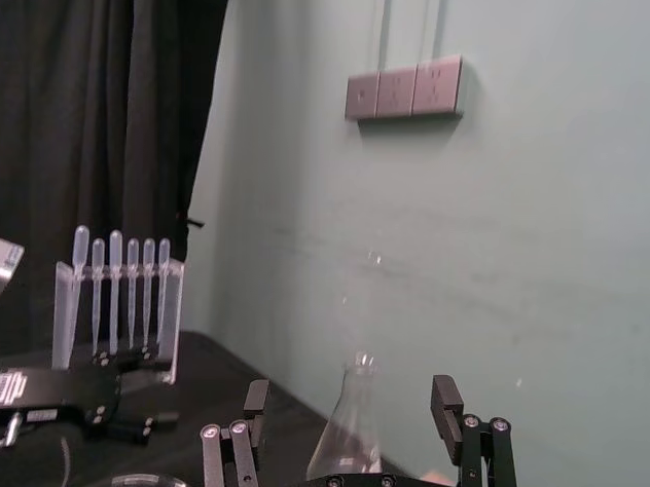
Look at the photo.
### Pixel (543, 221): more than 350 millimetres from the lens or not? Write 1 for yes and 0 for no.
1

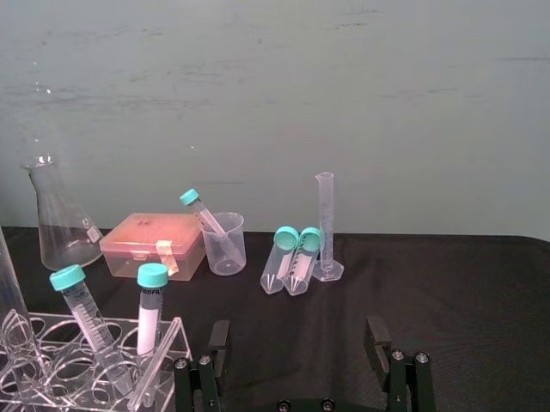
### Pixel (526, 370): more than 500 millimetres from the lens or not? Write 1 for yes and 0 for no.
0

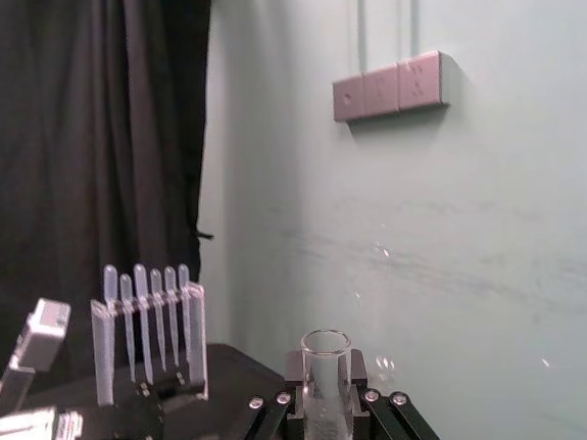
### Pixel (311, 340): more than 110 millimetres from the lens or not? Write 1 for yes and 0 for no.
1

